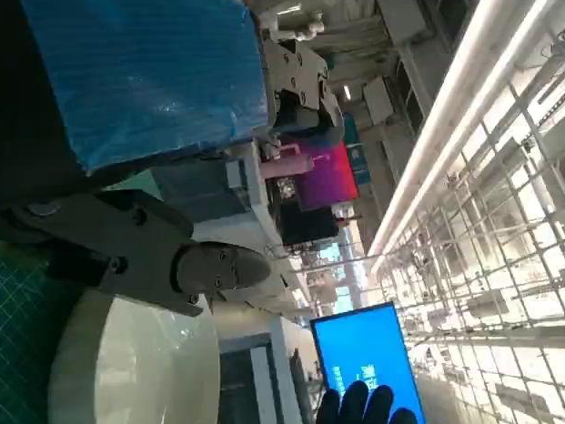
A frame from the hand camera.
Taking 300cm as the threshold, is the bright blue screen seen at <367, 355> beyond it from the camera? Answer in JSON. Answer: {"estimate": false}
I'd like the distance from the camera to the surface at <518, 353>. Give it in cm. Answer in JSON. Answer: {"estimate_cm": 389.4}
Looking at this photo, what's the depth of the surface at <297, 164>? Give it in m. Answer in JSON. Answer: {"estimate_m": 2.048}
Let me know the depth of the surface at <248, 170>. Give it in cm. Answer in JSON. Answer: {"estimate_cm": 176.7}
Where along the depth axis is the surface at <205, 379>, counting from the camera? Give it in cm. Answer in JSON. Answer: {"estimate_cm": 42.5}
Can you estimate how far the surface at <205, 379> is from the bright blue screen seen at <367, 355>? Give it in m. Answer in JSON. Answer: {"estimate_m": 1.114}
